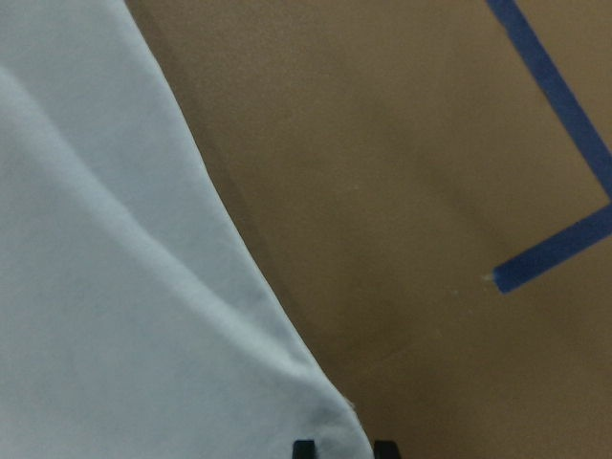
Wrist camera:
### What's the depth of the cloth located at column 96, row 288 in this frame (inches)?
About 6.4 in from the camera.

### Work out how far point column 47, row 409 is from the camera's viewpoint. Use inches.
It's about 6.2 in away.

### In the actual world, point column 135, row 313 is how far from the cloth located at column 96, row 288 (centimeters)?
1.7 cm

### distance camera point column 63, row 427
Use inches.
Around 6.2 in.

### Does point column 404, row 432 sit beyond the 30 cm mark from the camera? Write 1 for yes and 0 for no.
0

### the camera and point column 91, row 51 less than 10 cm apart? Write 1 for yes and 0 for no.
0

